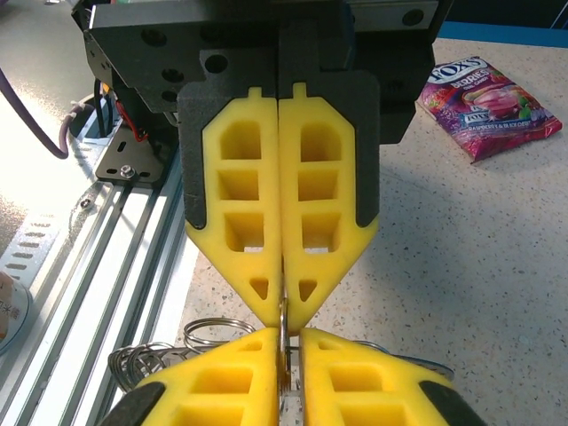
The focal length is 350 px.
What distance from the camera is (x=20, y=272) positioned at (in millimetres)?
300

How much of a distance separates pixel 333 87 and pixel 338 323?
0.231 m

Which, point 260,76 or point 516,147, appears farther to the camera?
point 516,147

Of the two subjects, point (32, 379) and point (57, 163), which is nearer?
point (32, 379)

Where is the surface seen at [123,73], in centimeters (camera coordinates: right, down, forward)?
(-5.0, -4.5, 10.7)

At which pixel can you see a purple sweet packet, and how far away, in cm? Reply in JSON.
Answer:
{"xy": [488, 98], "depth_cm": 40.2}

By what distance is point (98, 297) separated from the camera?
11.48 inches

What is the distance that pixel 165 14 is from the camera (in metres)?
0.094

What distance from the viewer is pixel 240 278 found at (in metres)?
0.093

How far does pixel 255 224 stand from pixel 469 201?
1.083 ft

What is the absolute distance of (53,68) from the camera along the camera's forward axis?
468 millimetres

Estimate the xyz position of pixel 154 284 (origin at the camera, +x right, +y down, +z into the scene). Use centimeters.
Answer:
(-11.4, 5.9, 30.3)

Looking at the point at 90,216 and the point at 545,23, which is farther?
the point at 545,23

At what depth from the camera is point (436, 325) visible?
286 mm

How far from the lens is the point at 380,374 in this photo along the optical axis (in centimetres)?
7.0

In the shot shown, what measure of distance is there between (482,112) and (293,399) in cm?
36.1

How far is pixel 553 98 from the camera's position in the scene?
458 mm

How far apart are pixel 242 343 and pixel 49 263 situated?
302 mm
